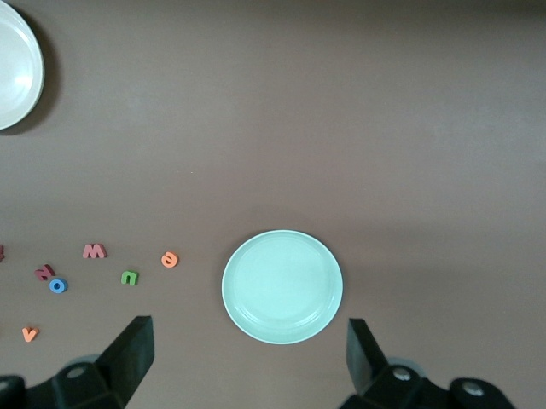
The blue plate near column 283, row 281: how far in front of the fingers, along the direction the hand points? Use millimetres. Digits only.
386
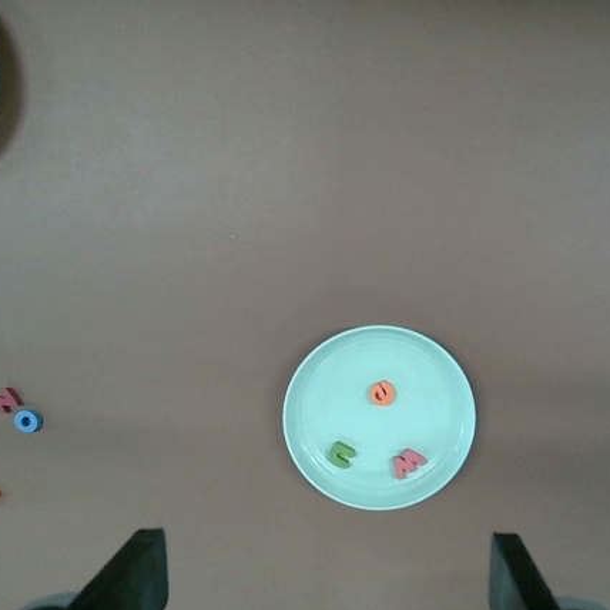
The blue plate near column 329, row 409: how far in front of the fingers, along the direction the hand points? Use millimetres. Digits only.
420
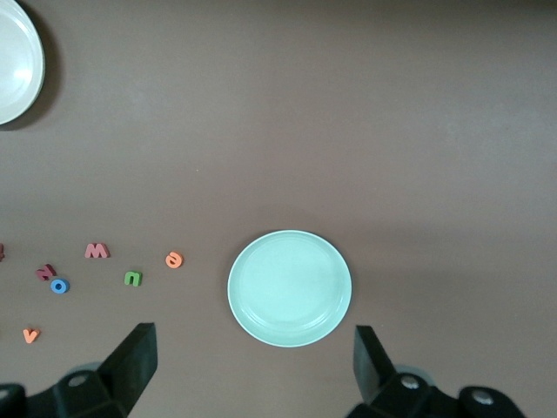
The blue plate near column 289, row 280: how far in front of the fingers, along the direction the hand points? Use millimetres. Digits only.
384
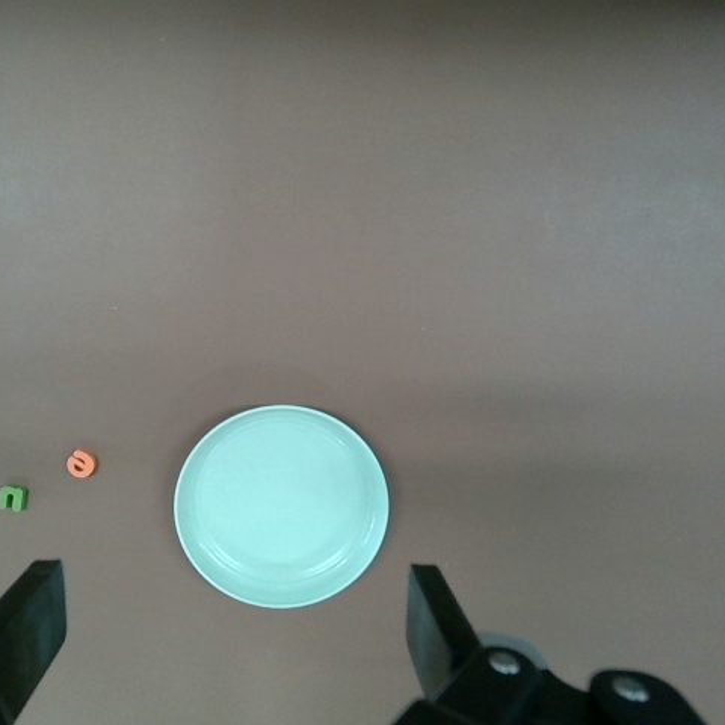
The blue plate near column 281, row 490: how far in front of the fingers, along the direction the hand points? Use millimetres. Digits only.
385
